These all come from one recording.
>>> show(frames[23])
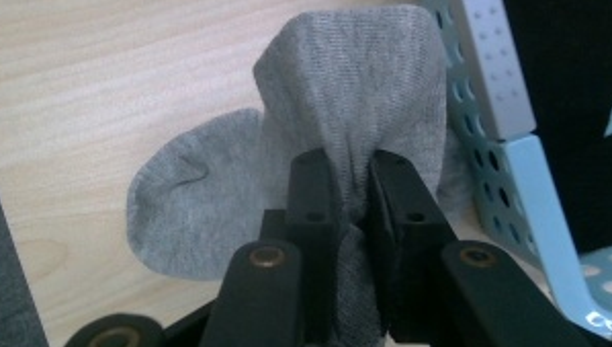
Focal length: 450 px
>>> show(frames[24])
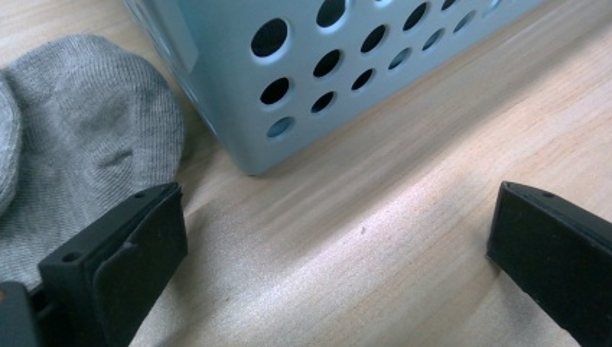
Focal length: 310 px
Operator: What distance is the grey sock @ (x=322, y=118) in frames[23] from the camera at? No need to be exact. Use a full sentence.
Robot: The grey sock @ (x=322, y=118) in frames[23] appears at a camera distance of 106 millimetres.
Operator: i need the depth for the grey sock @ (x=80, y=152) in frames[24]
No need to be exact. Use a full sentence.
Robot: The distance between the lens and the grey sock @ (x=80, y=152) in frames[24] is 96 millimetres.
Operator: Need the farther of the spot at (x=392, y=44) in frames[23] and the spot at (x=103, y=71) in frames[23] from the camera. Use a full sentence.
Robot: Of the spot at (x=392, y=44) in frames[23] and the spot at (x=103, y=71) in frames[23], the more distant from the viewpoint is the spot at (x=103, y=71) in frames[23].
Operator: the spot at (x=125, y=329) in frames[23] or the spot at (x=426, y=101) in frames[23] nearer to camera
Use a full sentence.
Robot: Between the spot at (x=125, y=329) in frames[23] and the spot at (x=426, y=101) in frames[23], the one that comes first in depth is the spot at (x=125, y=329) in frames[23].
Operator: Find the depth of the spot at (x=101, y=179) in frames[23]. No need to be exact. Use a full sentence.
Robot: The camera's distance to the spot at (x=101, y=179) in frames[23] comes out to 203 millimetres.
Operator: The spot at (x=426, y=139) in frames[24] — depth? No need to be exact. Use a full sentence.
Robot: The scene depth at the spot at (x=426, y=139) in frames[24] is 114 millimetres.
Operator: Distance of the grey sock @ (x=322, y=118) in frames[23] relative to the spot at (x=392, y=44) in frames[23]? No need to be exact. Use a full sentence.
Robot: Taking depth into account, the spot at (x=392, y=44) in frames[23] and the grey sock @ (x=322, y=118) in frames[23] are 25 millimetres apart.
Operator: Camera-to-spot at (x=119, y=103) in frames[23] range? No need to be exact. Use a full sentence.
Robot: Relative to the camera, the spot at (x=119, y=103) in frames[23] sits at a depth of 200 millimetres.
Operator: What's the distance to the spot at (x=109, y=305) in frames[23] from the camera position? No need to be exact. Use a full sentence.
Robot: Relative to the camera, the spot at (x=109, y=305) in frames[23] sits at a depth of 208 millimetres.
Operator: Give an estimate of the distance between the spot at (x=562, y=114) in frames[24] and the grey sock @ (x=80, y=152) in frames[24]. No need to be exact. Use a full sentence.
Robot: Measured in 3D, the distance from the spot at (x=562, y=114) in frames[24] to the grey sock @ (x=80, y=152) in frames[24] is 170 millimetres.
